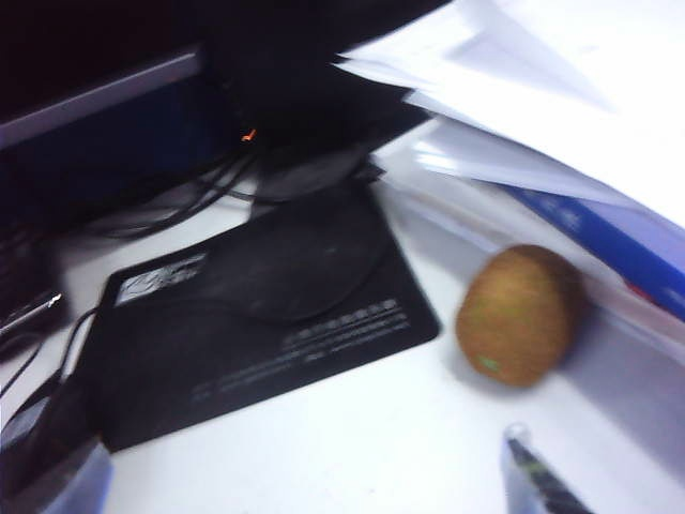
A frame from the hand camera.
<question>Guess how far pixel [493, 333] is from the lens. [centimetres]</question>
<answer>about 23.0 cm</answer>
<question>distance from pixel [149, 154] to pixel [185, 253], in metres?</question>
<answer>about 0.167 m</answer>
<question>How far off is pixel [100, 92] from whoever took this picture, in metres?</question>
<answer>about 0.405 m</answer>
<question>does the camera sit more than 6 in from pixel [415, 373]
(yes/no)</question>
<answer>yes</answer>
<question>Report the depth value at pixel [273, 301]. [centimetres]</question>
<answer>about 35.5 cm</answer>
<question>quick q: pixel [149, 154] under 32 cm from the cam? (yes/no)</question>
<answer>no</answer>
